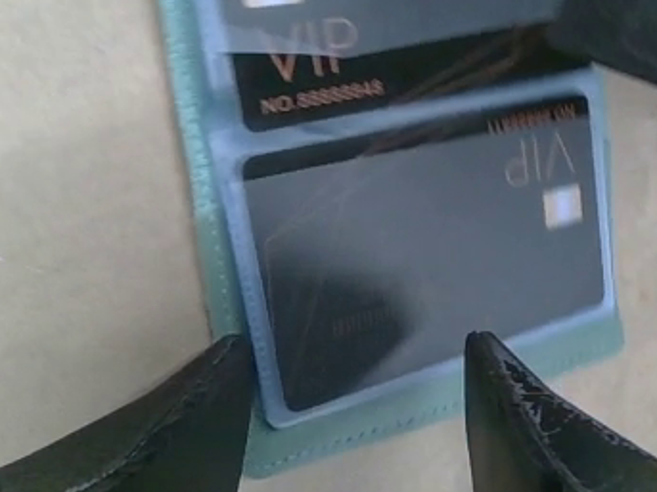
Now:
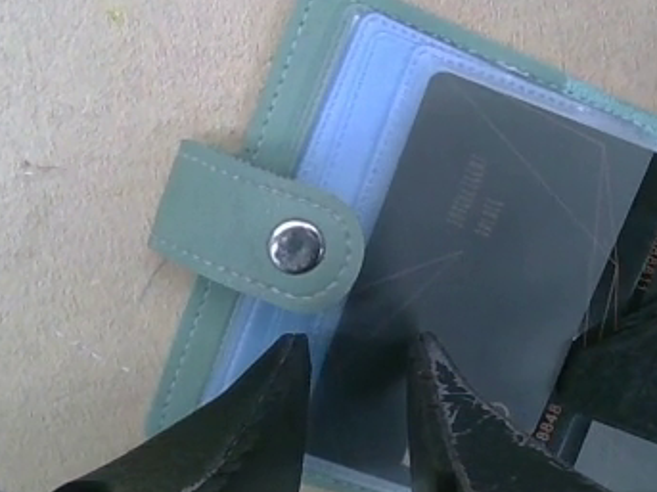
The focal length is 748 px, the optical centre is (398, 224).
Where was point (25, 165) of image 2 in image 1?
out of view
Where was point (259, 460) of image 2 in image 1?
on the gripper
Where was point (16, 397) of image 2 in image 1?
out of view
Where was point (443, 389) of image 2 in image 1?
on the gripper
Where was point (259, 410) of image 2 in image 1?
on the gripper
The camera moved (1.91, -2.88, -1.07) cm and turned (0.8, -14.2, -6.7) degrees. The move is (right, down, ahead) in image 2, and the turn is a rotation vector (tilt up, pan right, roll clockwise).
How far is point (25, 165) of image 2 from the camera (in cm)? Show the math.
In image 1: out of view, so can't triangulate
Estimated depth ≈ 14.3 cm
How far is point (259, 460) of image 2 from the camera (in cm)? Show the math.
In image 1: it moves with the camera, so can't triangulate
Estimated depth ≈ 8.9 cm
